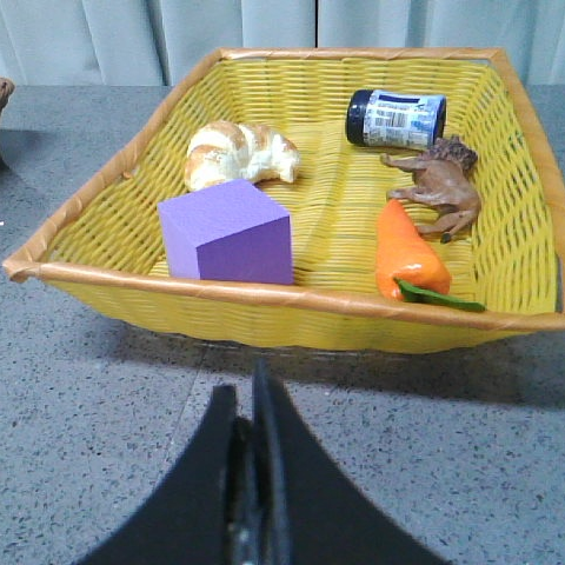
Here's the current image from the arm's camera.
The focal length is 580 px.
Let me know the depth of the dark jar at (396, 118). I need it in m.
0.493 metres

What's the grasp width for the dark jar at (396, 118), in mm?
46 millimetres

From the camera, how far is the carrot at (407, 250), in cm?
33.0 centimetres

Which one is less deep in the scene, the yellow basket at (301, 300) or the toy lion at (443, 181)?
the yellow basket

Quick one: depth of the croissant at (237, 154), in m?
0.460 metres

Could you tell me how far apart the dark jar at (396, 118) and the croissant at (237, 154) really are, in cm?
14.3 centimetres

